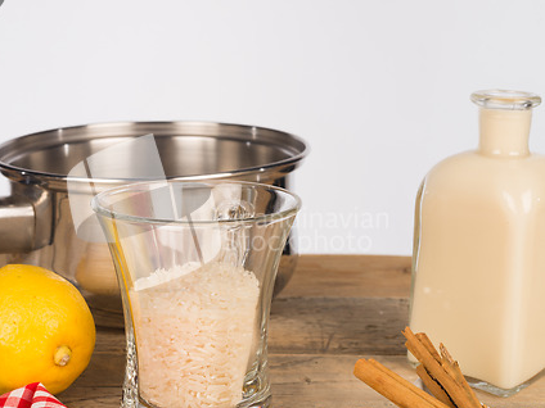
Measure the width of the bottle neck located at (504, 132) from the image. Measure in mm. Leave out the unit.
24
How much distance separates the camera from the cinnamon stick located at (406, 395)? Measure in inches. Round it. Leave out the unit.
19
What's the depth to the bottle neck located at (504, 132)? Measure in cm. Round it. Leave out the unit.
56
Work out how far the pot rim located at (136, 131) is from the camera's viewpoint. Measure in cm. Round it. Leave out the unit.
73
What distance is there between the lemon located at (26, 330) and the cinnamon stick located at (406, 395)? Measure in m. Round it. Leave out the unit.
0.18
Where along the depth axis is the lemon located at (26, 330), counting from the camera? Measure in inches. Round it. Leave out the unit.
21
